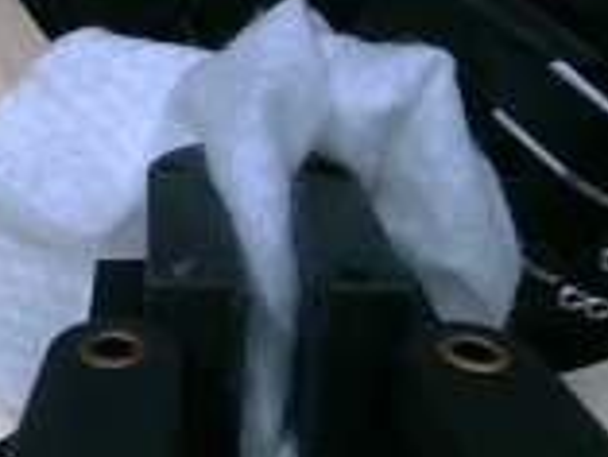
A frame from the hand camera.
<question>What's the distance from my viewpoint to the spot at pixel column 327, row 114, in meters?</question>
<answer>Maybe 0.094 meters.</answer>
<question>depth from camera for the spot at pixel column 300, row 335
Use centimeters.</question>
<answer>The spot at pixel column 300, row 335 sits about 8.2 centimeters away.</answer>
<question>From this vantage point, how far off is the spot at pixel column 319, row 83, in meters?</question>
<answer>Looks like 0.093 meters.</answer>
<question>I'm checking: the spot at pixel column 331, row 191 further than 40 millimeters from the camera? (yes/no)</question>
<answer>yes</answer>
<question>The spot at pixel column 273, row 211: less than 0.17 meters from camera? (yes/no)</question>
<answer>yes</answer>
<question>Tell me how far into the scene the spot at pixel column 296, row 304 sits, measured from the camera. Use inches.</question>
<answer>It's roughly 3.3 inches from the lens.</answer>
